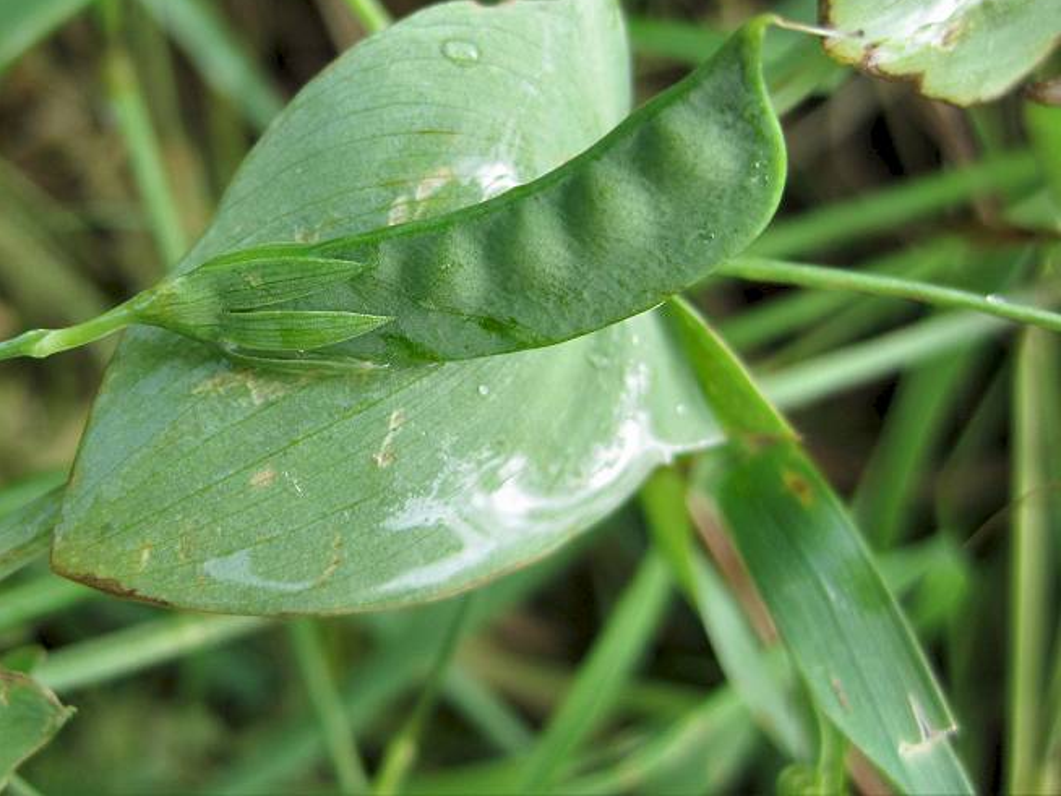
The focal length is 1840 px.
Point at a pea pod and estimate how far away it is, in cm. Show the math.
Location: (554, 237)
Opposite edges: (145, 320), (782, 140)
Apparent size = sqrt((782 - 145)**2 + (320 - 140)**2) = 662 px
Physical size ~ 2.8 cm
Depth = focal length * physical size / apparent size = 1840 * 2.8 / 662 = 7.8 cm
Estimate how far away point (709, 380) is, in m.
0.095
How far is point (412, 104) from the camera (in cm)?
8.5
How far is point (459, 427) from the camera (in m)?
0.085
